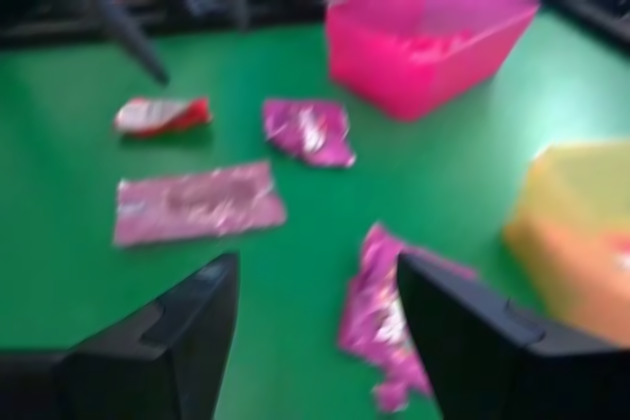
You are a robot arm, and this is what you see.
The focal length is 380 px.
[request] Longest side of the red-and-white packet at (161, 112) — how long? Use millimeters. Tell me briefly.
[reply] Looks like 76 millimeters.
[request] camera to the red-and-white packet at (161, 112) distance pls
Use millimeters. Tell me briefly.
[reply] Its depth is about 312 millimeters.
